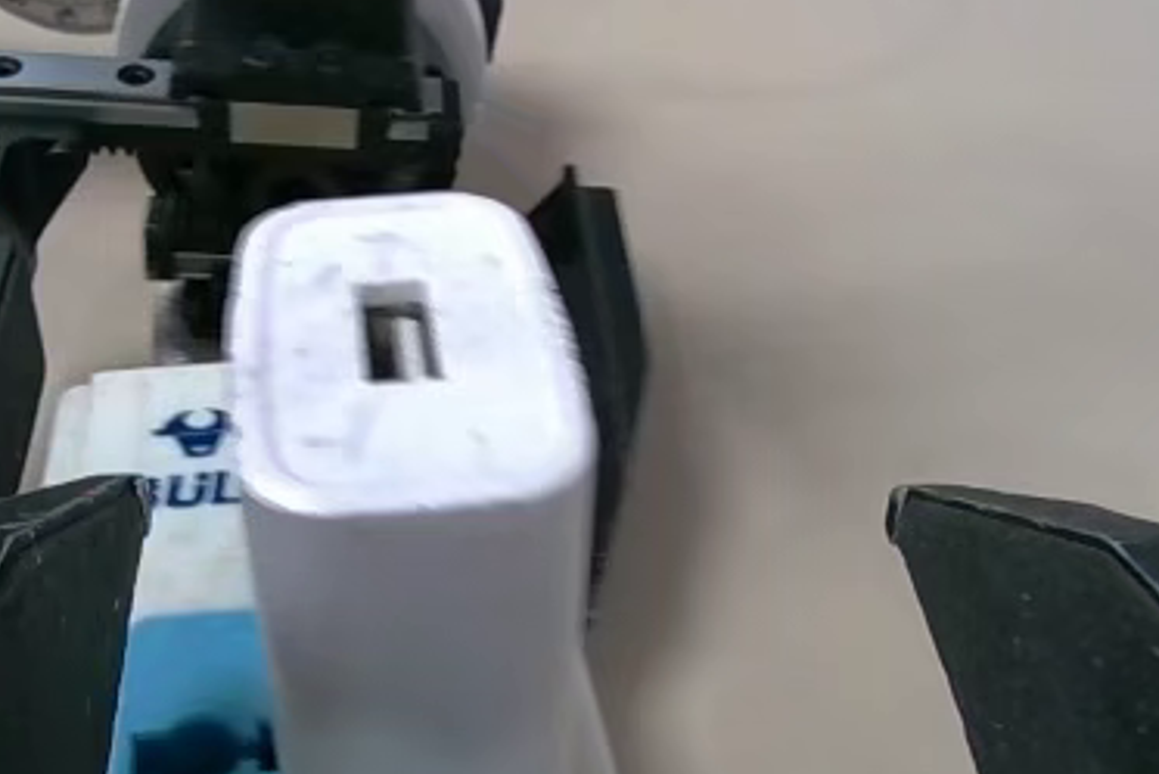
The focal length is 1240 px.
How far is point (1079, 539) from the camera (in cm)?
7.8
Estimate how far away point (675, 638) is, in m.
0.17
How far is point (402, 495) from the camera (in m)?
0.09
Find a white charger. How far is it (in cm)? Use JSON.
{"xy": [411, 383], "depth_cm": 9.5}
